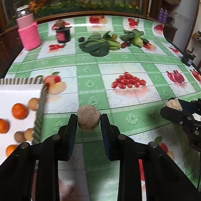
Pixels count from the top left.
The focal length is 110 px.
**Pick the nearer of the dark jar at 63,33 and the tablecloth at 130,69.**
The tablecloth.

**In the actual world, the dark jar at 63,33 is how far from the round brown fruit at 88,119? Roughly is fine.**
Roughly 14 in.

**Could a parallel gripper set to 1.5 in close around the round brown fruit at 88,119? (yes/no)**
Yes.

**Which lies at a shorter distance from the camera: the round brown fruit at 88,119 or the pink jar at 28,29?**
The round brown fruit.

